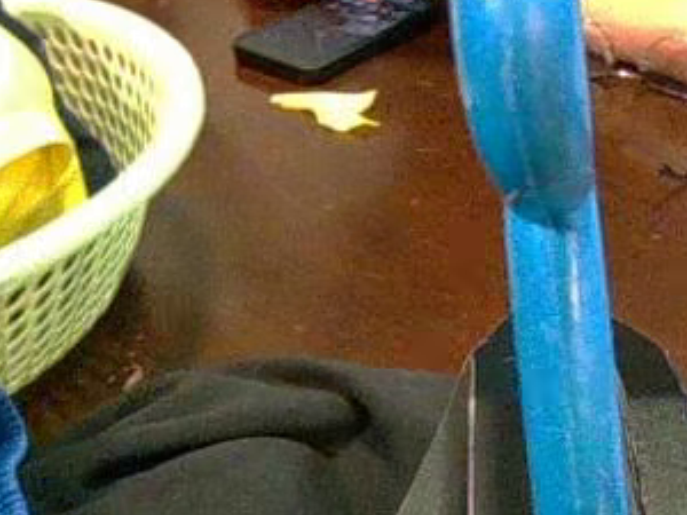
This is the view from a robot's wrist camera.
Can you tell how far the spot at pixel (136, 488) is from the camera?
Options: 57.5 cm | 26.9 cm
26.9 cm
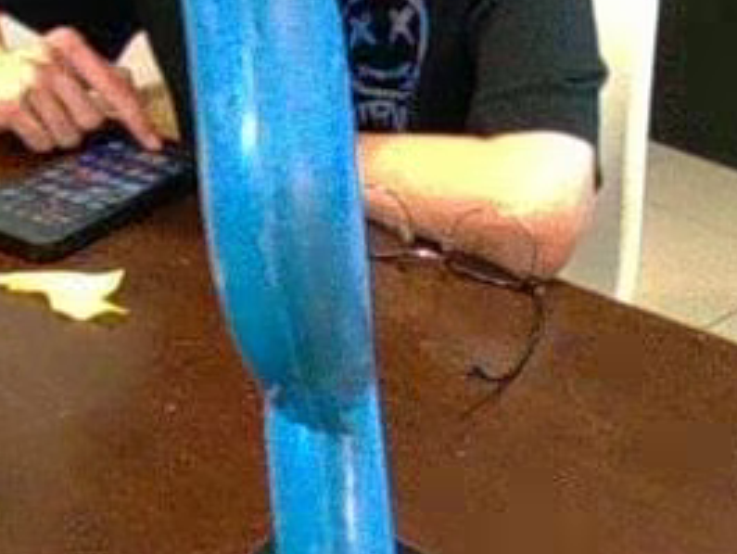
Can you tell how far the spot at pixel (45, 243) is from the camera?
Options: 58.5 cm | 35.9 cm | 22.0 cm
58.5 cm
